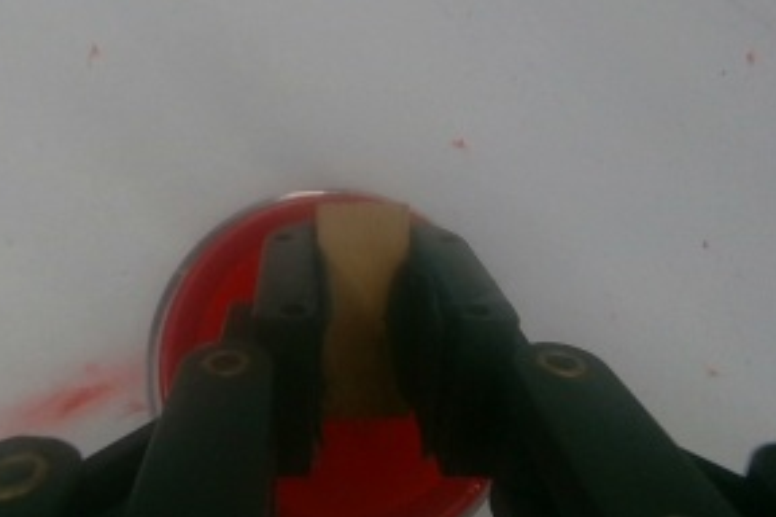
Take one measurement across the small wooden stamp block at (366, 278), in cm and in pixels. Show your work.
Real span ≈ 3.5 cm
Opposite edges: (366, 200), (366, 418)
Span in the image = 418 - 200 = 218 px
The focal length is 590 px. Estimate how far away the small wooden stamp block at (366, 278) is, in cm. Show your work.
Depth = focal length * real span / span in the image = 590 * 3.5 / 218 = 9.5 cm
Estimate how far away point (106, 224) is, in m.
0.141
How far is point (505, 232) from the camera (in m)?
0.155
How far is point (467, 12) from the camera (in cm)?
17.6
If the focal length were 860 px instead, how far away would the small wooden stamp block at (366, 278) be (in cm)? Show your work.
Depth = focal length * real span / span in the image = 860 * 3.5 / 218 = 13.8 cm
